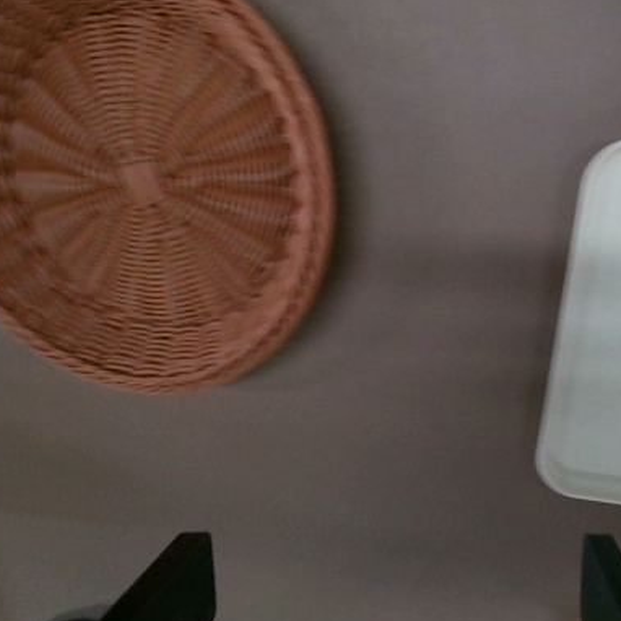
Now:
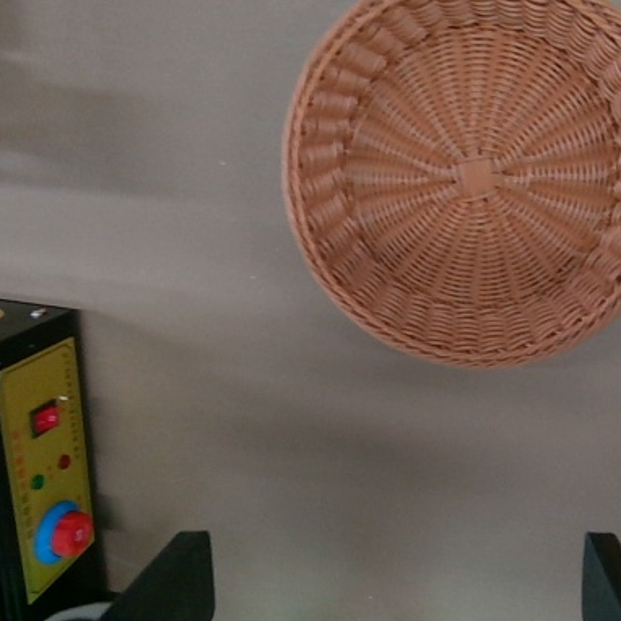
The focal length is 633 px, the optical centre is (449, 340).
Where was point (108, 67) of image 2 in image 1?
out of view
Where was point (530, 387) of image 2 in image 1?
[253, 413]
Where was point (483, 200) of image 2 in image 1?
[152, 207]
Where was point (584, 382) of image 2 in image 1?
[308, 408]
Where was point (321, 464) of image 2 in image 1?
[55, 498]
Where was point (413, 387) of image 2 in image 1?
[133, 414]
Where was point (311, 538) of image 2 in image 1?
[59, 579]
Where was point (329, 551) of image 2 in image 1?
[80, 593]
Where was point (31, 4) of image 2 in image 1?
out of view
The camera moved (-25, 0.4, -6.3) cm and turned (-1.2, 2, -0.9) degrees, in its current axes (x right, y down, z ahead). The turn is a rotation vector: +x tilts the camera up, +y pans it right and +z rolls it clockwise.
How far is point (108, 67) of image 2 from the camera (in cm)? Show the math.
Same point in image 1: out of view, so can't triangulate
Depth ≈ 51.4 cm
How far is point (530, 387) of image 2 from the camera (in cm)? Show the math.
Same point in image 1: (253, 413)
Lens distortion: small
Without the rotation = (253, 413) rotated by (1.2, -2, 0.9) degrees = (228, 397)
Shift in x = 228 − 530 = -302 px
Pixels from centre = 228 − 449 = -221 px
Depth = (focal length × move right − pixels from centre × move ahead) ÷ shift = (633 × (-25) − (-221) × (-6.3)) ÷ (-302) = (-15825 − 1392.3) ÷ (-302) = -17217.3 ÷ (-302) = 57.0 cm
